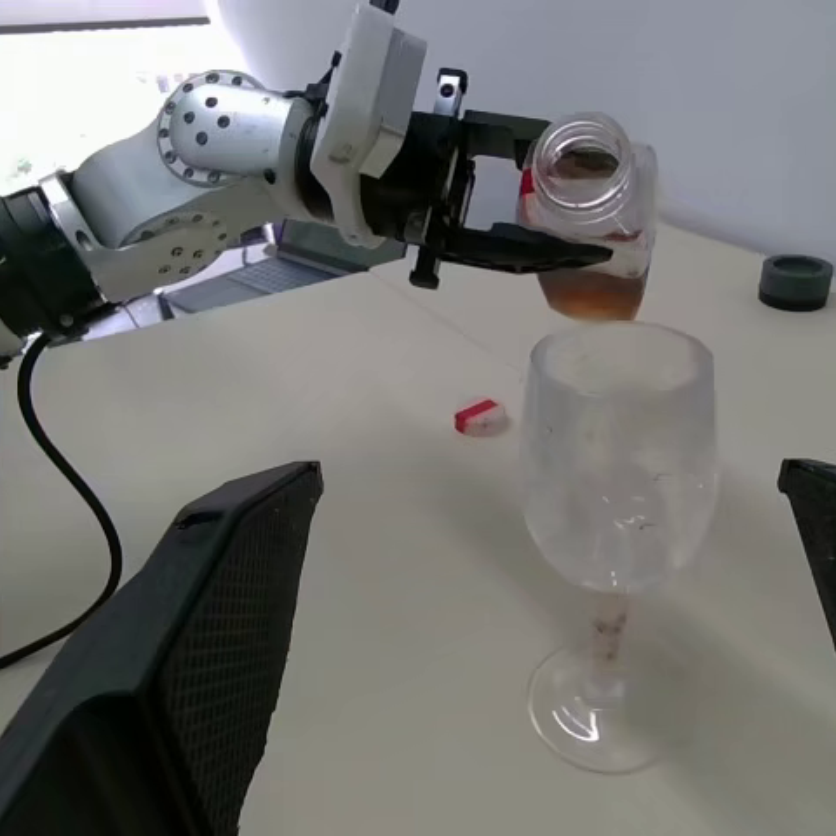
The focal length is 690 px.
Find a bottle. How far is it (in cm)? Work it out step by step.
Position in the image: (608, 192)
Edge pixels: (518, 216), (655, 216)
Span in pixels = 655 - 518 = 137 px
Real span ~ 5.9 cm
Depth = focal length * real span / span in pixels = 690 * 5.9 / 137 = 29.7 cm
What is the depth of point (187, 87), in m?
0.31
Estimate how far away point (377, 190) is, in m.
0.30
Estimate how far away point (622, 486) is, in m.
0.22
